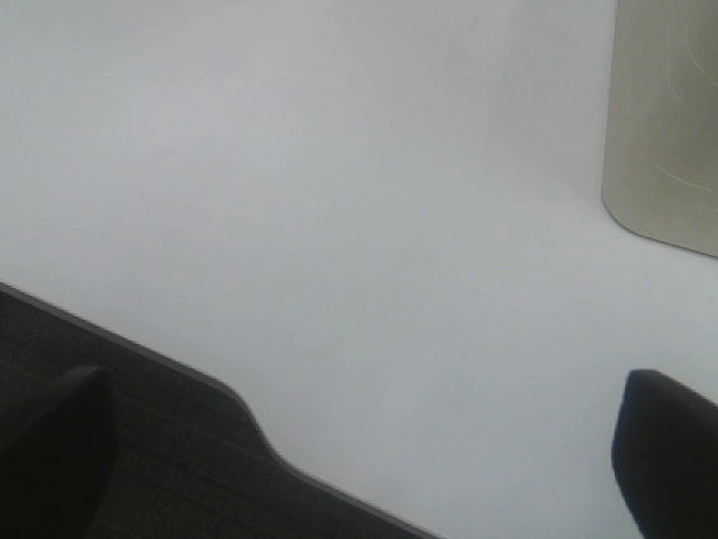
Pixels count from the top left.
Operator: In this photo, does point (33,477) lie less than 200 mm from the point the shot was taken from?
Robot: Yes.
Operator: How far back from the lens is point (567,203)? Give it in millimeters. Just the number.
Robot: 432
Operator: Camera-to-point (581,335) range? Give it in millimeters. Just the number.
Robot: 379
